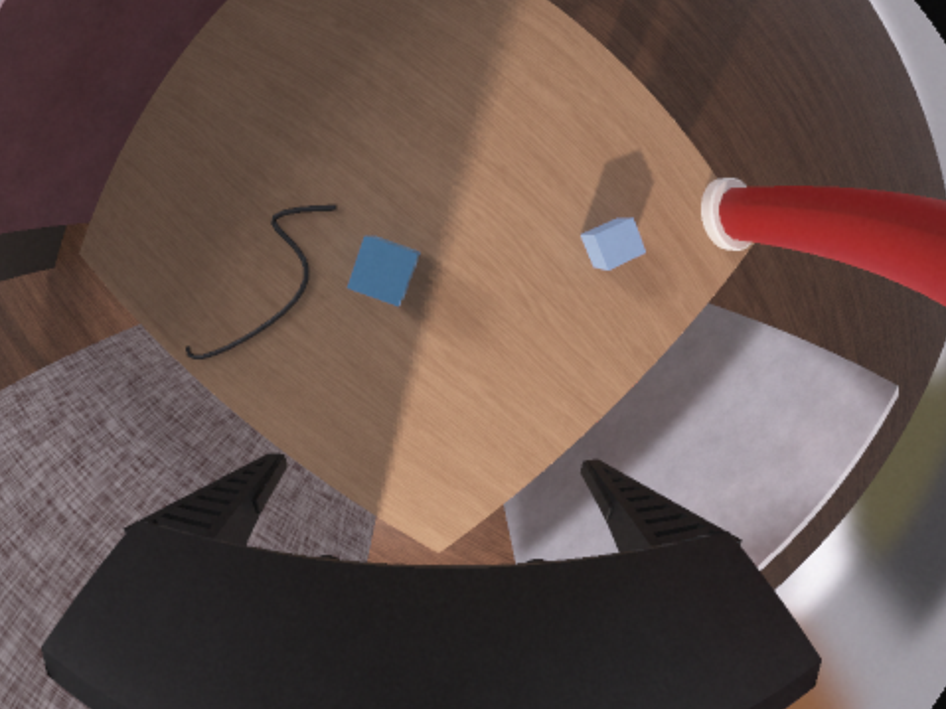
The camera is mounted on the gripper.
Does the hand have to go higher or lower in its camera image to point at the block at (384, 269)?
Go up.
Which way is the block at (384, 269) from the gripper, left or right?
My answer: left.
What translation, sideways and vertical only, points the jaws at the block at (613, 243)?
Shift it 16.9 centimetres right and 7.2 centimetres up.
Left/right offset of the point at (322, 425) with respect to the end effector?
That's 13.9 centimetres left.
